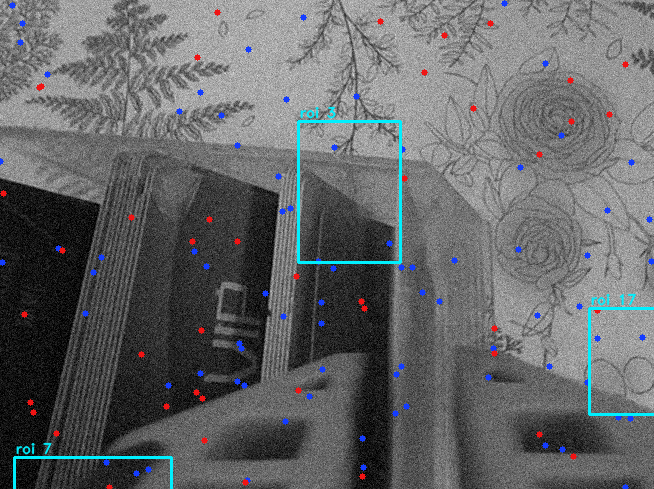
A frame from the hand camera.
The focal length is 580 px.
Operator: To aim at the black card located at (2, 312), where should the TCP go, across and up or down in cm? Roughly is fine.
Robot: left: 8, up: 0
